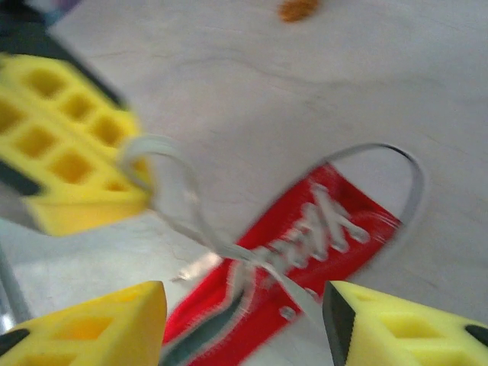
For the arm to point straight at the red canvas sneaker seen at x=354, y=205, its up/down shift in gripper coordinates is 3.7 centimetres down.
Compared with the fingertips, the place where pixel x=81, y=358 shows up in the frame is lower.
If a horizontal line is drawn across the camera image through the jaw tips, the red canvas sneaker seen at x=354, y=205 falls above it.
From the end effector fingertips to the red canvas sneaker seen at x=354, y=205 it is 15.0 centimetres.
